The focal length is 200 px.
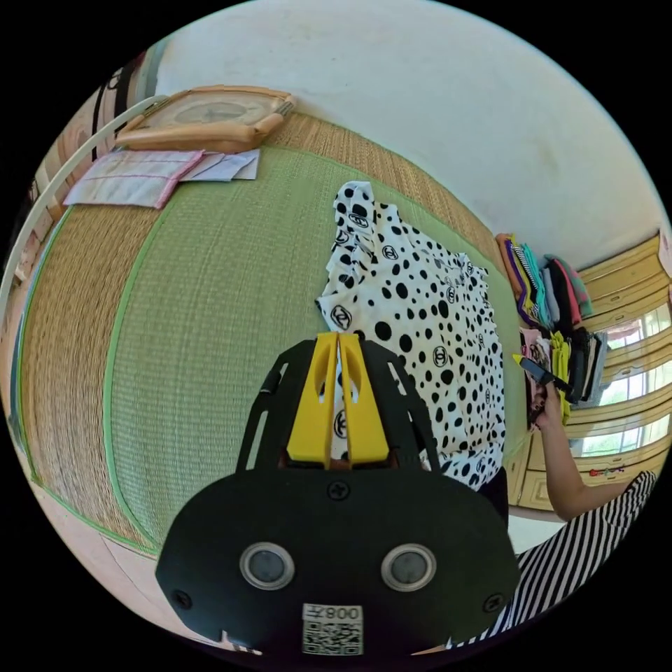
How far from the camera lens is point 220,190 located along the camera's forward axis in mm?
242

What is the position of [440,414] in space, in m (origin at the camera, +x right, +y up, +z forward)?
(0.202, -0.140, 0.347)

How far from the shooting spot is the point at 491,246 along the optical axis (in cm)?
74.9

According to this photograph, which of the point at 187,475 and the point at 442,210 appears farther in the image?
the point at 442,210

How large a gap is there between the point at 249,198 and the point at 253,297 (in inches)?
7.56

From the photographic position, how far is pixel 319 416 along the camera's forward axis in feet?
0.243

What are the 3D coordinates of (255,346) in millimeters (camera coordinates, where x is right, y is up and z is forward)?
(-106, -3, 237)

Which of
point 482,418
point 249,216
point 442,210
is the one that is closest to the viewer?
point 249,216

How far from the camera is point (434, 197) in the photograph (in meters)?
0.550

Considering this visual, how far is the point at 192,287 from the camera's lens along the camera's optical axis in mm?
211

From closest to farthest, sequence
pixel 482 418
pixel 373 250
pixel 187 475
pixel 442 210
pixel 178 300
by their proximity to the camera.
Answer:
pixel 187 475 → pixel 178 300 → pixel 373 250 → pixel 482 418 → pixel 442 210

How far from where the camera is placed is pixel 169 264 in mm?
198

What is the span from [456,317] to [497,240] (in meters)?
0.910

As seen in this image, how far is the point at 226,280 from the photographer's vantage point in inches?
9.19

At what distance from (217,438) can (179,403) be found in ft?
0.203

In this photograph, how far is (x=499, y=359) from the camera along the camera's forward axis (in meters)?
0.506

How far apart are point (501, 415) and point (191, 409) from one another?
75.4cm

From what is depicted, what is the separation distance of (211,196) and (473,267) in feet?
2.333

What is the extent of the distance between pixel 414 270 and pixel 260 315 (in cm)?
32.1

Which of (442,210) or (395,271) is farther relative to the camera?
(442,210)

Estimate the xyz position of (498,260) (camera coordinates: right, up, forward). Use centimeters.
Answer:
(81.9, 42.7, 75.6)

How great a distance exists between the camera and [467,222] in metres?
0.653

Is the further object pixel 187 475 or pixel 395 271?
pixel 395 271
